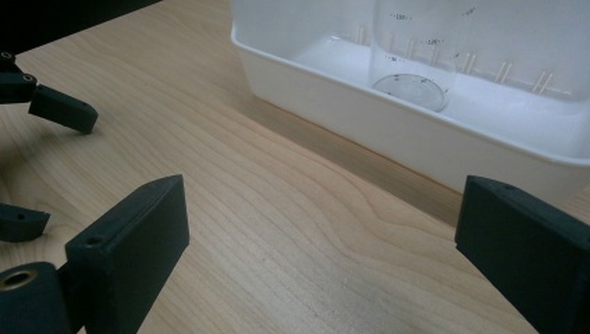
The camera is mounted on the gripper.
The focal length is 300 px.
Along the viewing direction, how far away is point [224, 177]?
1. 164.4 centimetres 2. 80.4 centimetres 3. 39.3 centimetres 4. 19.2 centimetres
4
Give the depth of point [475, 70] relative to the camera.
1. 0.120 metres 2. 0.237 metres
2
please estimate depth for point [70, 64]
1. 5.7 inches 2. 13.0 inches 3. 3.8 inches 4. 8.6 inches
2
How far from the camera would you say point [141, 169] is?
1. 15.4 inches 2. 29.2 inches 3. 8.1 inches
3
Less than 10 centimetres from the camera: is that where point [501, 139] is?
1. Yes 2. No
2
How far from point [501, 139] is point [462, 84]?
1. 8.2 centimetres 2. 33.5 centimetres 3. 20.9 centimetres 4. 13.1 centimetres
4
